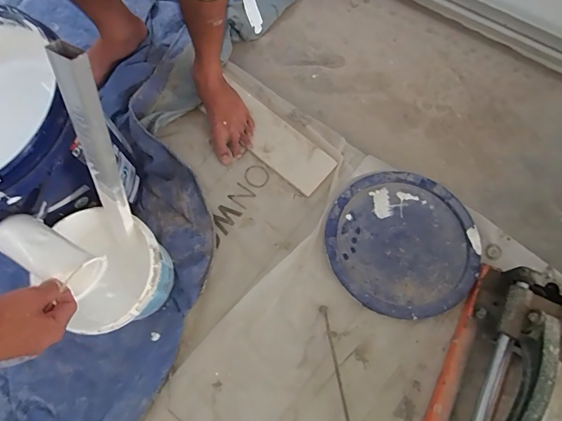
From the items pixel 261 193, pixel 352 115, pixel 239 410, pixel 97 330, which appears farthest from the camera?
pixel 352 115

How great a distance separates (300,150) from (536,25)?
0.61 meters

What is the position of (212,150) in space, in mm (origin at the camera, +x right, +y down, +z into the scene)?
(-157, -137, 836)

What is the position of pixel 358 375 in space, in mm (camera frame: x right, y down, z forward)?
(146, 317, 718)

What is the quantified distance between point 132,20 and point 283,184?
20.49 inches

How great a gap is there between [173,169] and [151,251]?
247 mm

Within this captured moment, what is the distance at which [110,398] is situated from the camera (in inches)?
27.70

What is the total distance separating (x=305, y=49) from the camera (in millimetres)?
969

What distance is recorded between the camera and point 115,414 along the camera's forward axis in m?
0.66

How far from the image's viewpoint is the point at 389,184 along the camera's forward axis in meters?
0.82

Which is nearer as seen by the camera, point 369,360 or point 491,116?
point 369,360

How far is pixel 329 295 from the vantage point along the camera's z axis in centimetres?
75.8

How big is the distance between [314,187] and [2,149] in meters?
0.63

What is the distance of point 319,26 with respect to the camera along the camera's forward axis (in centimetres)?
99.3

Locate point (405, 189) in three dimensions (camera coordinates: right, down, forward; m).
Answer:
(0.268, -0.045, 0.820)

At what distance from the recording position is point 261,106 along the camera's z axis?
0.86 meters

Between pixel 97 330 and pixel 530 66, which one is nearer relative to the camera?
pixel 97 330

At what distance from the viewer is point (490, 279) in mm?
740

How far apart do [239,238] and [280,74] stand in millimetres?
454

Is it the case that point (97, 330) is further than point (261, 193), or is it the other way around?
point (261, 193)

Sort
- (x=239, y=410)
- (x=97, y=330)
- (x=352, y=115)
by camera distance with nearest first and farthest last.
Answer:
(x=97, y=330), (x=239, y=410), (x=352, y=115)

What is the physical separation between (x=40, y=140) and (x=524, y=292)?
79.0 centimetres

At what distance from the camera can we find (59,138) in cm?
48.5
